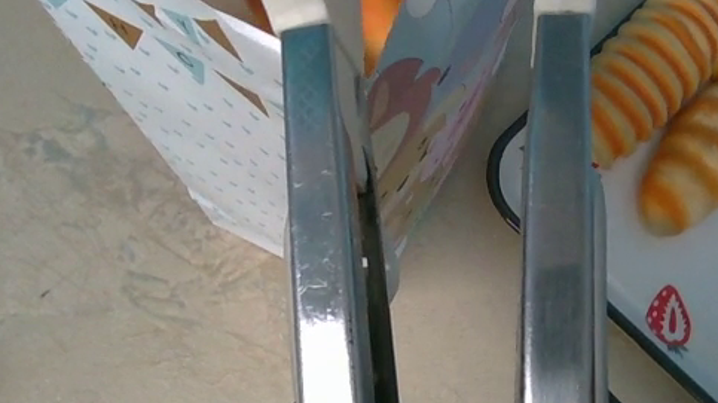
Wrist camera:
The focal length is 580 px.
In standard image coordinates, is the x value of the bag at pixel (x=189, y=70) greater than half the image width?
no
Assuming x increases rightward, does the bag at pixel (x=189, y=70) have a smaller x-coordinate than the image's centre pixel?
yes
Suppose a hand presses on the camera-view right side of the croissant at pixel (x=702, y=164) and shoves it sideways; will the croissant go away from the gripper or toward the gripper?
toward the gripper
